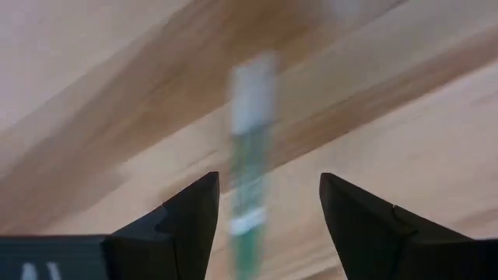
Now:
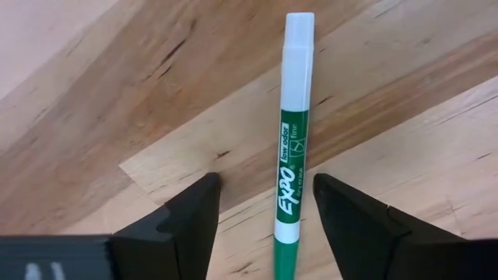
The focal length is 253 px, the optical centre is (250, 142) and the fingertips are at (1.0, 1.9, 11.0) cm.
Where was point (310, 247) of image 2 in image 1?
[275, 230]
